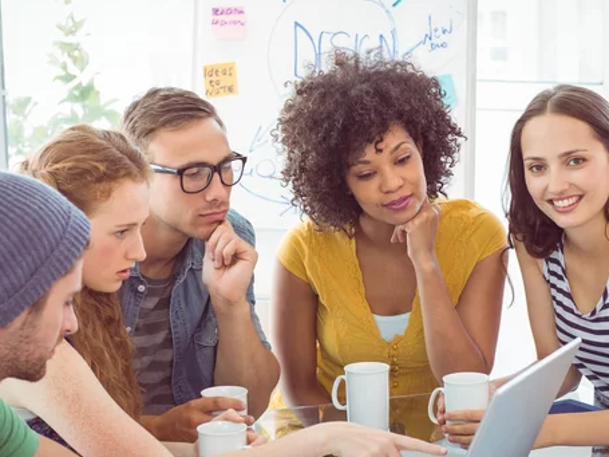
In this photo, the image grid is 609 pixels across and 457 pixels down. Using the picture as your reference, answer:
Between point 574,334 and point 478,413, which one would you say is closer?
point 478,413

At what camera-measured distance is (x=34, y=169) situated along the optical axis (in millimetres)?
1557

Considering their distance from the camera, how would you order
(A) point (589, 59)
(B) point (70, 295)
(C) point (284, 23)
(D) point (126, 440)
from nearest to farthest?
(B) point (70, 295)
(D) point (126, 440)
(C) point (284, 23)
(A) point (589, 59)

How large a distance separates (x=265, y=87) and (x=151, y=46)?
0.78 m

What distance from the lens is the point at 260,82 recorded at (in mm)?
3062

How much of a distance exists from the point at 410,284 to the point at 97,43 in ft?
6.46

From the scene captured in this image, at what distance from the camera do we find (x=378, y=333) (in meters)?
2.08

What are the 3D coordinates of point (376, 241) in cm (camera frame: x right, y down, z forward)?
(16, 3, 218)

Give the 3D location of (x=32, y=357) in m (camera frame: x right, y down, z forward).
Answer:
(-0.31, 0.14, 1.11)

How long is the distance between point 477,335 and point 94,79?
2.08 m

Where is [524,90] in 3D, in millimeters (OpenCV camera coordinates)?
(863, -542, 3842)

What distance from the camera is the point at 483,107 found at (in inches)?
155

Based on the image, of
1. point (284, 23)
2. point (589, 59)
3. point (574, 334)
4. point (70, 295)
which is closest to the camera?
point (70, 295)

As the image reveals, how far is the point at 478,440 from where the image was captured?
117 cm

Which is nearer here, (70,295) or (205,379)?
(70,295)

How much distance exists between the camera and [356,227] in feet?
7.22

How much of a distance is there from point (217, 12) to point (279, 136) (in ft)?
2.89

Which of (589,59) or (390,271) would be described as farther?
(589,59)

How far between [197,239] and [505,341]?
2107 mm

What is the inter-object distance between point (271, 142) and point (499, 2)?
139 cm

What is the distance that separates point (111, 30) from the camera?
364cm

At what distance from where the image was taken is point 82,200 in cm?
150

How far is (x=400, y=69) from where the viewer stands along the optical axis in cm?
225
